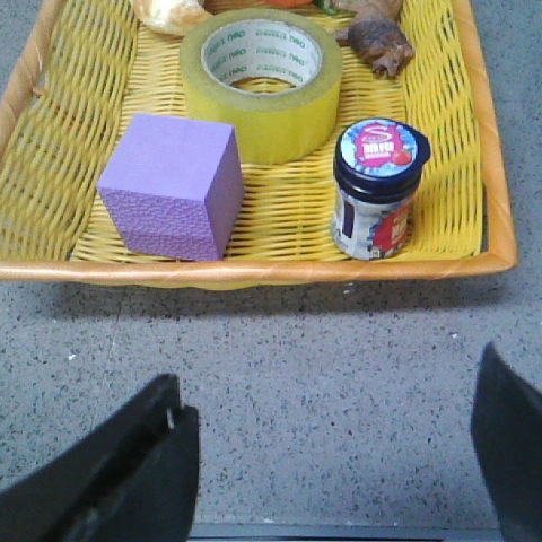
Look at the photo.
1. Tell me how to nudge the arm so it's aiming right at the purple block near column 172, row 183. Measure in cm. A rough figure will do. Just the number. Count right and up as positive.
[-8, 0]
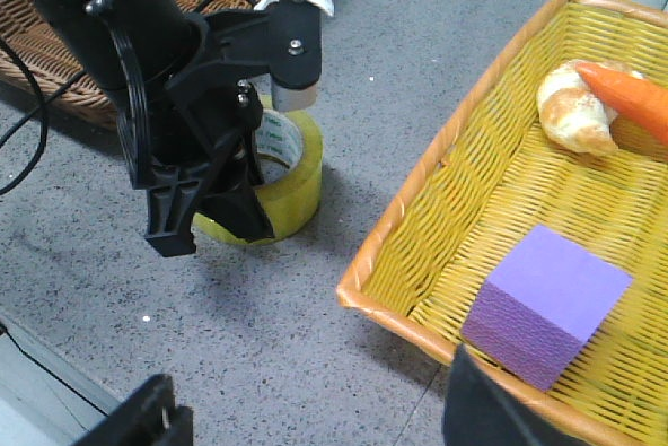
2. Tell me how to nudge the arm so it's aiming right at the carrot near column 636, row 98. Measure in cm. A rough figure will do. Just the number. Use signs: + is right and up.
[24, 4]
